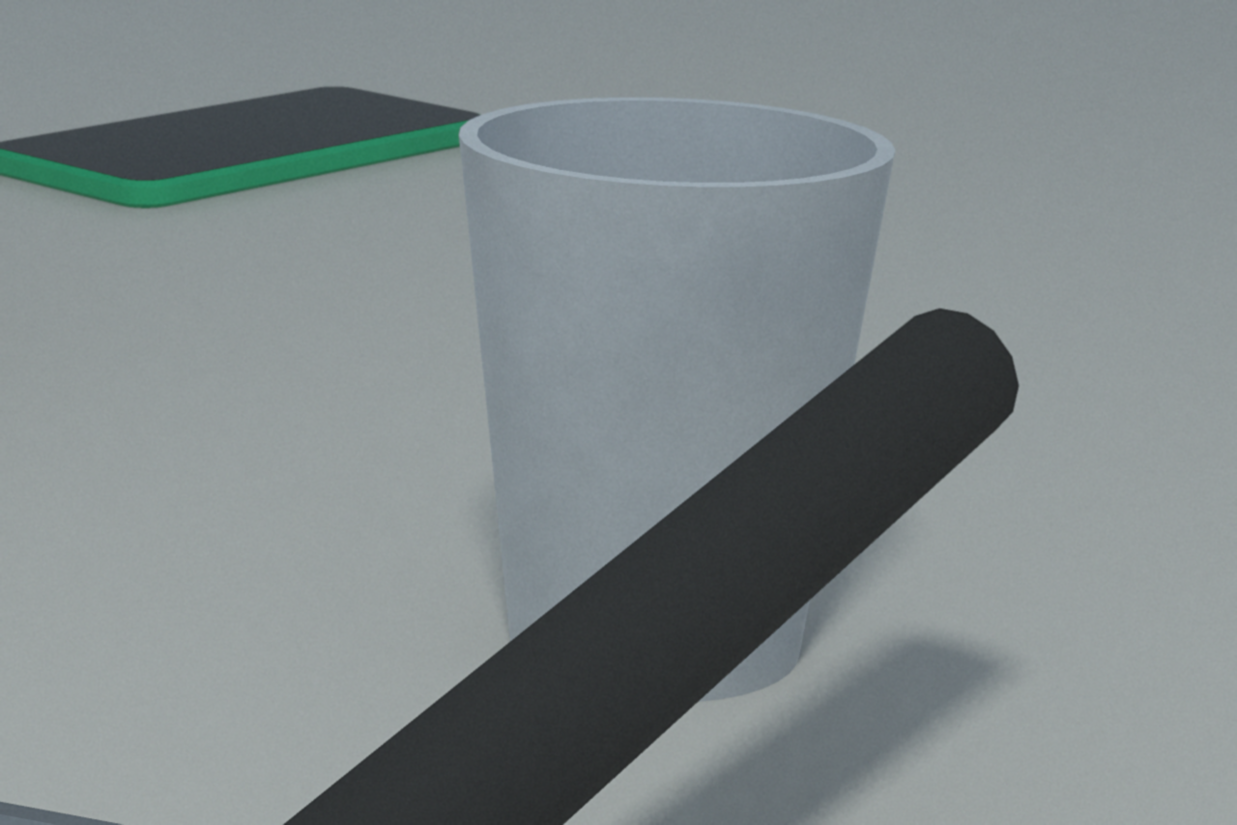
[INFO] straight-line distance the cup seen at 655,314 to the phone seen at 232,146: 42.9 cm
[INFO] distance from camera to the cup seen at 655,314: 44.6 cm
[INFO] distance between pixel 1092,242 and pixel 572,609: 47.6 cm
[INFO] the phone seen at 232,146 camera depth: 85.2 cm
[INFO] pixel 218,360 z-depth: 66.1 cm
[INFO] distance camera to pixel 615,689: 35.0 cm
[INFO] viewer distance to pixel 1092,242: 80.8 cm
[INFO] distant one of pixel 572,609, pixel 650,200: Pixel 650,200
